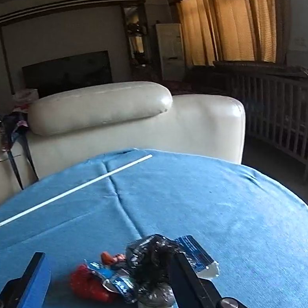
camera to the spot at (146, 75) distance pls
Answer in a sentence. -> Along the camera's viewing axis, the spot at (146, 75) is 475 centimeters out.
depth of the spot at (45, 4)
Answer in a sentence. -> The depth of the spot at (45, 4) is 356 centimeters.
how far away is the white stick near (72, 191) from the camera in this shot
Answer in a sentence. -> The image puts the white stick near (72, 191) at a depth of 65 centimeters.
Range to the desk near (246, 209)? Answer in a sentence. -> The desk near (246, 209) appears at a camera distance of 54 centimeters.
